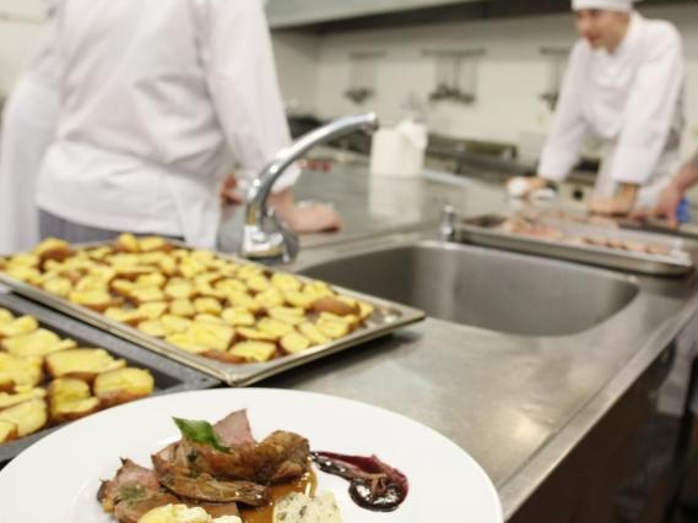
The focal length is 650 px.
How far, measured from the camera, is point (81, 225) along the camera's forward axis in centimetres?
163

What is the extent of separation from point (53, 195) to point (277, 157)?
2.28 feet

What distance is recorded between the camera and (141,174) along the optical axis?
1.54m

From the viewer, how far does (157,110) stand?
1504 mm

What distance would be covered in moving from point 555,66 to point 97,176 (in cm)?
400

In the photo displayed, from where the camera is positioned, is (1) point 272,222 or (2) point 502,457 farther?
(1) point 272,222

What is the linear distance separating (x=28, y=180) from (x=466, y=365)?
7.33ft

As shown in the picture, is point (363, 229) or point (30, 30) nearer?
point (363, 229)

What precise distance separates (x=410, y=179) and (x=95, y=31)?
70.7 inches

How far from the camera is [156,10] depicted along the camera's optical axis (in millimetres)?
1434

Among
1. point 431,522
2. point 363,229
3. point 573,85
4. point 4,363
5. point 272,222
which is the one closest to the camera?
point 431,522

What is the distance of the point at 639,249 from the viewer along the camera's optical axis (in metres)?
1.43

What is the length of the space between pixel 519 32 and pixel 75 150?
13.7 feet

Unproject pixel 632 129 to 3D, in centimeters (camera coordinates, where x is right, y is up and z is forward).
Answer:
(114, 53, 250)

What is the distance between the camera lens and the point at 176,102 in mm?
1505

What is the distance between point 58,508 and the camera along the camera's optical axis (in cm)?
46

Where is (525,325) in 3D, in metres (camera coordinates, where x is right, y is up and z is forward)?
(0.42, -0.15, 1.53)

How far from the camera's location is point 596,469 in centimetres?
79

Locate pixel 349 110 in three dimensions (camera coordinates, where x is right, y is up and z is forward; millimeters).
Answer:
(13, 1669, 7154)

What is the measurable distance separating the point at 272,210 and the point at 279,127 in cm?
26

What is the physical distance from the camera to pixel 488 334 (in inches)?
37.7

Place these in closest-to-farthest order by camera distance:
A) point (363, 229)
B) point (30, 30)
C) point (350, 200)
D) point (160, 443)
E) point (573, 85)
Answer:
1. point (160, 443)
2. point (363, 229)
3. point (350, 200)
4. point (573, 85)
5. point (30, 30)

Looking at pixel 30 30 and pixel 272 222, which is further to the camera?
pixel 30 30
